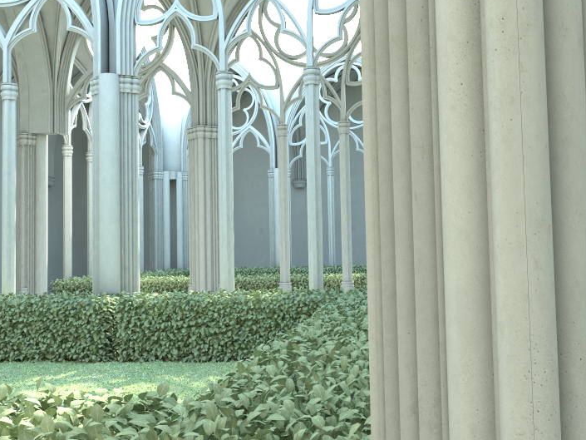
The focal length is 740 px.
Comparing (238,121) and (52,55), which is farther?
(238,121)

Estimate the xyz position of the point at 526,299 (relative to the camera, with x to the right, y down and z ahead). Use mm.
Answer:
(479, 164, 1497)

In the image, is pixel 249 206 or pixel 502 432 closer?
pixel 502 432

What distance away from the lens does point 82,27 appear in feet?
52.8

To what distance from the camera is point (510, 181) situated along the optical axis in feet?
4.97

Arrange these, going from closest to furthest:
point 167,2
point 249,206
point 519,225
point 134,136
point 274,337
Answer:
point 519,225, point 274,337, point 134,136, point 167,2, point 249,206

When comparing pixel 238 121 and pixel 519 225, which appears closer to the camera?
pixel 519 225

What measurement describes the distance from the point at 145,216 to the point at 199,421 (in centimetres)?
2697

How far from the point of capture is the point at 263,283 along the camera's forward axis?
15720mm

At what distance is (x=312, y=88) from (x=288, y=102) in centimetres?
490

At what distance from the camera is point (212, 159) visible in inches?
606

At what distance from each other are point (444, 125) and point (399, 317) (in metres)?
0.47

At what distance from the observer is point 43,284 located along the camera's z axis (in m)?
16.0

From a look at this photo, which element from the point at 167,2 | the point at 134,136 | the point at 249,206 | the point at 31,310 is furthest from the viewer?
the point at 249,206

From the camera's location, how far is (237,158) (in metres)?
28.4

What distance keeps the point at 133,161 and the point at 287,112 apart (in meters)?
13.6

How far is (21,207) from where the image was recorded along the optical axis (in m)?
15.8

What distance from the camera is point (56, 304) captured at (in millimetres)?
9811

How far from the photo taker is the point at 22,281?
51.7 ft

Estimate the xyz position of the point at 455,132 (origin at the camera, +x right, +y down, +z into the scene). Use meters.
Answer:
(0.36, -0.20, 1.63)

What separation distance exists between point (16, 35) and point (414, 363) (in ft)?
35.7

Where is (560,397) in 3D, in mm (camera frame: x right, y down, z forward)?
(573, 381, 1563)

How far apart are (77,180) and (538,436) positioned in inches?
1081
